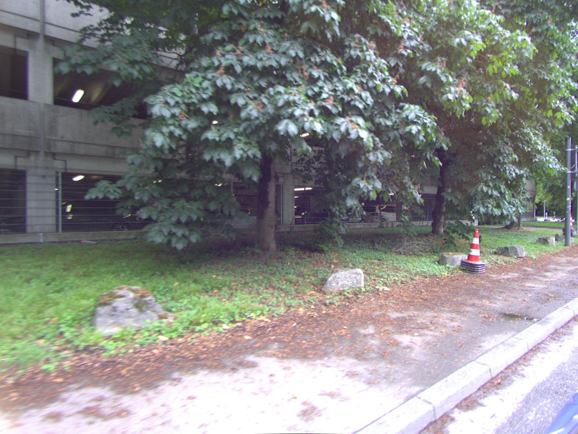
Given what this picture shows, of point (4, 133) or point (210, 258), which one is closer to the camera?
point (210, 258)

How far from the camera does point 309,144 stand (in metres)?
4.17

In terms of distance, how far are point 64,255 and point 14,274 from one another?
1.82 meters

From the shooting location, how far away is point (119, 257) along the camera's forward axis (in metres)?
6.90

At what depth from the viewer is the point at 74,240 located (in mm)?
9598

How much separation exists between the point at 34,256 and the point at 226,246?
3666 millimetres

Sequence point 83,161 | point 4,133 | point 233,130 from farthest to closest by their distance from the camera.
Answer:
1. point 83,161
2. point 4,133
3. point 233,130

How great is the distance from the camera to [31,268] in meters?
5.61

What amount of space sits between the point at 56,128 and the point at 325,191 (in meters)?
7.21

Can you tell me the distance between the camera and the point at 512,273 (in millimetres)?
7632

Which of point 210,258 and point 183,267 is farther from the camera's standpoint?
point 210,258

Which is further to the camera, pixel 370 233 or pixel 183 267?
pixel 370 233

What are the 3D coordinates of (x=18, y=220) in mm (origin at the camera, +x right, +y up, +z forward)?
(-6629, -91, 9020)

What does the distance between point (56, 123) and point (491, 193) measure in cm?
1148

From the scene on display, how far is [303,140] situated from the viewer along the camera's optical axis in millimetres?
4029

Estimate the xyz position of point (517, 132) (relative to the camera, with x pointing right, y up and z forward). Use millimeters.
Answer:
(6360, 2258, 9720)

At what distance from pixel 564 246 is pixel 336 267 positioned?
10.6 m

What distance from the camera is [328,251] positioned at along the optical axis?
28.4ft

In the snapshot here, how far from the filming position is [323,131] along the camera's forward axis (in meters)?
3.75

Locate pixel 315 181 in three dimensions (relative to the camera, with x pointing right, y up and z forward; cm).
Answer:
(55, 68, 714)

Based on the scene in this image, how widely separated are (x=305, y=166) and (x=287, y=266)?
4.23m

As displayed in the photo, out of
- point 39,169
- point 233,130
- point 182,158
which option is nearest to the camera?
point 233,130

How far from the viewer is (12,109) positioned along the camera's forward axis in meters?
8.86
